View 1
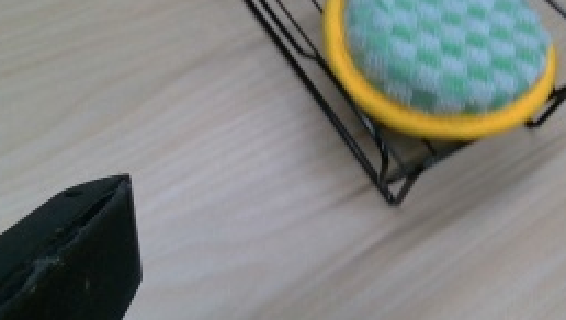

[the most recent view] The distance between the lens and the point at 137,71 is 279 millimetres.
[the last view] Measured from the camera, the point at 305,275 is 224 millimetres away.
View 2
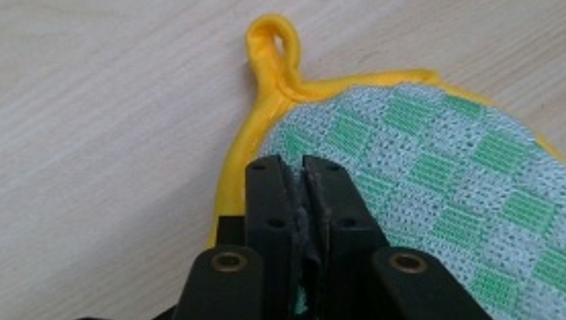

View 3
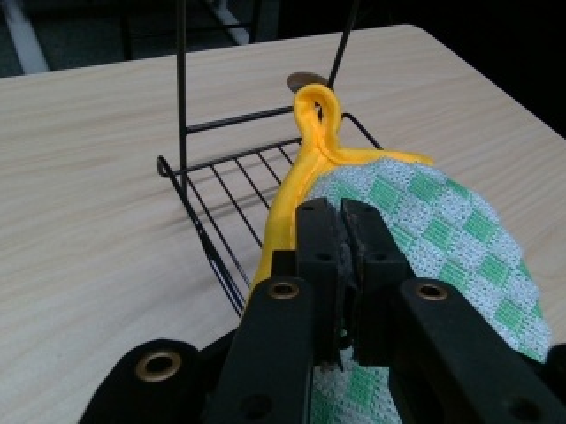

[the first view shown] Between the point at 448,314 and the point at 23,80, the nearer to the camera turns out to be the point at 448,314.
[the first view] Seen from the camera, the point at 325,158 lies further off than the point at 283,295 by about 36 millimetres.
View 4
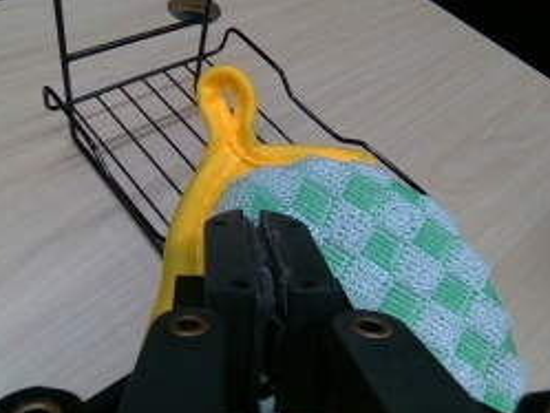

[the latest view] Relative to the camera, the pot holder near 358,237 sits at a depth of 143 millimetres.
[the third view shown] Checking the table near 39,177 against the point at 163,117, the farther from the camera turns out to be the point at 163,117.
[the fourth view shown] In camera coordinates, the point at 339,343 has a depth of 72 millimetres.
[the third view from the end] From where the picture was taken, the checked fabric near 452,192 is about 114 millimetres away.
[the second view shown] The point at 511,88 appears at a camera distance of 161 millimetres.
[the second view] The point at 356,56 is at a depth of 156 millimetres.
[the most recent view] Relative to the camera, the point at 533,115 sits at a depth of 463 millimetres.
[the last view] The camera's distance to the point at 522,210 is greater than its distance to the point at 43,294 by 136 millimetres.
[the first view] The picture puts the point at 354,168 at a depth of 253 millimetres.
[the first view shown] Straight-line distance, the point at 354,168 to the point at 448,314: 87 millimetres.
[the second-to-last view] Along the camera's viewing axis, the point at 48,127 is 297 millimetres out.
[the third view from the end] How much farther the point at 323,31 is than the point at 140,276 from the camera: 33 millimetres.
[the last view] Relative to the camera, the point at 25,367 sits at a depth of 221 millimetres.
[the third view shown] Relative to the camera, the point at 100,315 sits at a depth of 218 millimetres.
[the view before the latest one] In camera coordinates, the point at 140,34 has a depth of 1415 millimetres.
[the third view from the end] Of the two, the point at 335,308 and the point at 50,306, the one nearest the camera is the point at 335,308.
